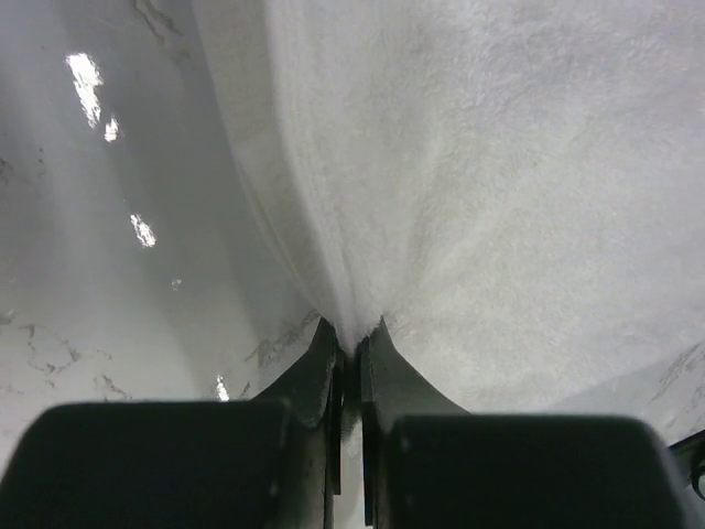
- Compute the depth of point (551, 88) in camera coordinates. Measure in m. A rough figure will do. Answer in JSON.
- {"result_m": 0.14}
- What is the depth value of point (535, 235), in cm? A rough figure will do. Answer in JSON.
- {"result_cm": 17}
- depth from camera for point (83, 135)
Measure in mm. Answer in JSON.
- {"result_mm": 112}
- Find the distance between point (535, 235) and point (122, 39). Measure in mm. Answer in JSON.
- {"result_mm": 152}
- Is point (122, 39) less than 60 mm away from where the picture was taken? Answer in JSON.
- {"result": false}
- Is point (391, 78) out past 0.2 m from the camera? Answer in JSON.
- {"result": false}
